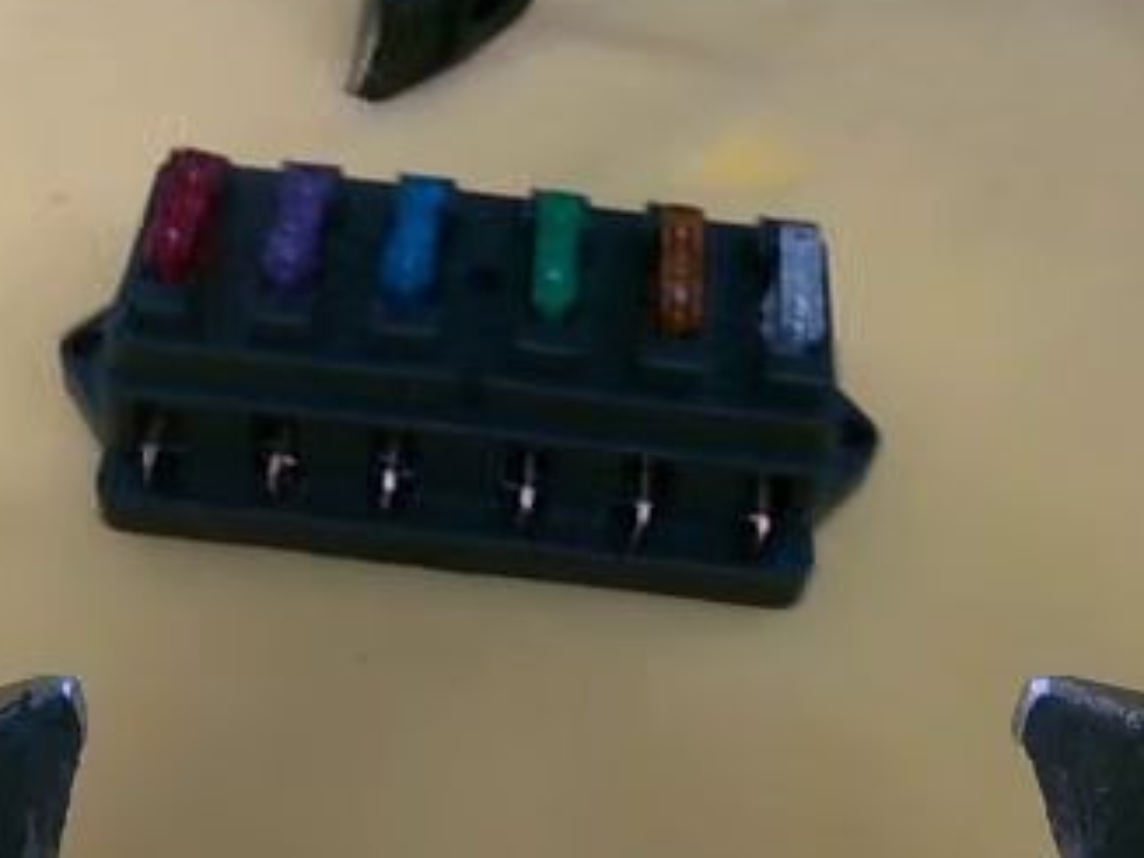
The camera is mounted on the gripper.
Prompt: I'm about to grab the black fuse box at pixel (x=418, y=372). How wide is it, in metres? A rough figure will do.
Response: About 0.05 metres.

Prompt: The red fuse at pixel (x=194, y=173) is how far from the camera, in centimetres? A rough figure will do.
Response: The depth is 19 centimetres.

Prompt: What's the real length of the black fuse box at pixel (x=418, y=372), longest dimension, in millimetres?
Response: That's around 118 millimetres.

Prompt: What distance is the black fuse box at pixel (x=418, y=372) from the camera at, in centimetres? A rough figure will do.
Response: 18 centimetres from the camera.

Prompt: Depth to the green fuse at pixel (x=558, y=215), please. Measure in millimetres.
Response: 190 millimetres, roughly.

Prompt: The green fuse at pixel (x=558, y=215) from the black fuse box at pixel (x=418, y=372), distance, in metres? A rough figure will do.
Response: 0.03 metres

